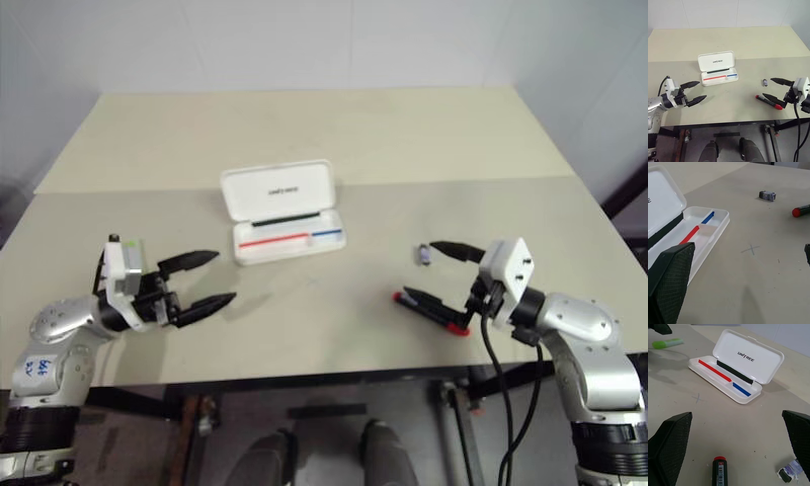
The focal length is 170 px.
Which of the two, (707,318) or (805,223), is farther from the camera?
(805,223)

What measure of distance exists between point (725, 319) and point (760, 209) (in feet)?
0.823

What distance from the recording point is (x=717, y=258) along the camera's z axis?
8.85 inches

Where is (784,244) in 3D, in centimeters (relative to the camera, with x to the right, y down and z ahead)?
(8.6, 0.3, 24.8)

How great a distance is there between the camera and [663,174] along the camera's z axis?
281mm

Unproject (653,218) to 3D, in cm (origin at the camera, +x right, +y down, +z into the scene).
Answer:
(-11.4, -3.7, 25.3)

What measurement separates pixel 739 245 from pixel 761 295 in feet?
0.297

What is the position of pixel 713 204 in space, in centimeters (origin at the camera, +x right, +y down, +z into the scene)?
(-3.3, -8.6, 36.7)

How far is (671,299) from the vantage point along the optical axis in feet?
0.229

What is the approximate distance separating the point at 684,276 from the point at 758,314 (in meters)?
0.105

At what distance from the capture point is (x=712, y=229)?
0.846 ft

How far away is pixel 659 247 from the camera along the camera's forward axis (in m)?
0.243

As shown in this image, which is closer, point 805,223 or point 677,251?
point 677,251

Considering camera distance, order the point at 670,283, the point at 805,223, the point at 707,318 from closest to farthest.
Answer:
the point at 670,283, the point at 707,318, the point at 805,223

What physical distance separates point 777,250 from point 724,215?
11.6 centimetres

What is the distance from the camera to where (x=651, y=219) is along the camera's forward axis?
0.250m

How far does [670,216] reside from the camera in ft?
0.917

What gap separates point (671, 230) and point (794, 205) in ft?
0.883

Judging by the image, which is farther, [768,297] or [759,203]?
[759,203]

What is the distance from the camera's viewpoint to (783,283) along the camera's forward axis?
18.9cm

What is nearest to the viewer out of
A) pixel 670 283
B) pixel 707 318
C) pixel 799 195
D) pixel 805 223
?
pixel 670 283

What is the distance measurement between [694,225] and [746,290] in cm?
15.6

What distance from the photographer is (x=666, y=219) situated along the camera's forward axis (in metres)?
0.271
